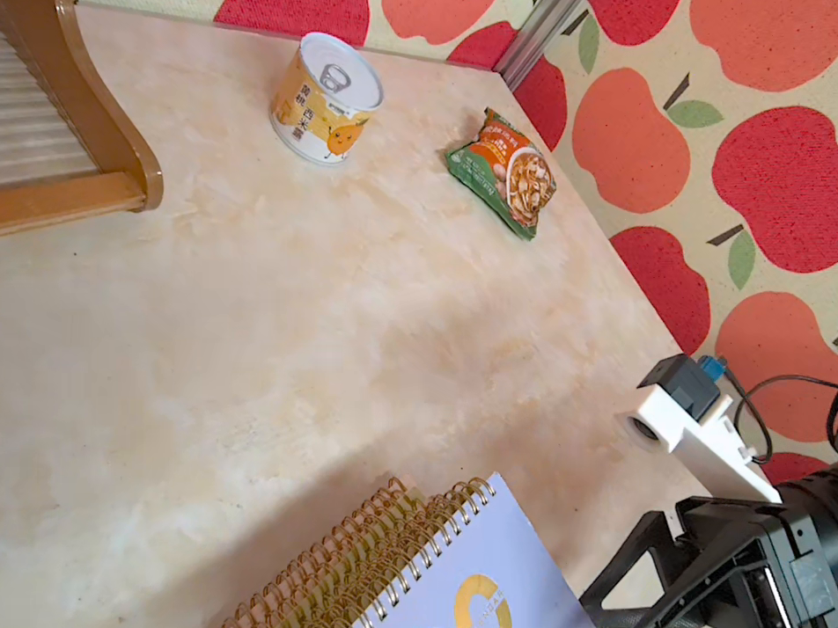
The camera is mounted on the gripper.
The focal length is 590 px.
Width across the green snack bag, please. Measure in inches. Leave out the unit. 4.0
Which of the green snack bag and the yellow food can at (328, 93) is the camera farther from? green snack bag
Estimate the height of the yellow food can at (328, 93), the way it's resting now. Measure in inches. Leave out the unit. 2.5
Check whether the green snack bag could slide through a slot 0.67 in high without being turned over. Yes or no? No.
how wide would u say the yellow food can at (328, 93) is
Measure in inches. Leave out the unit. 2.7
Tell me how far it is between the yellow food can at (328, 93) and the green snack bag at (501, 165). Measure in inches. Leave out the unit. 9.0
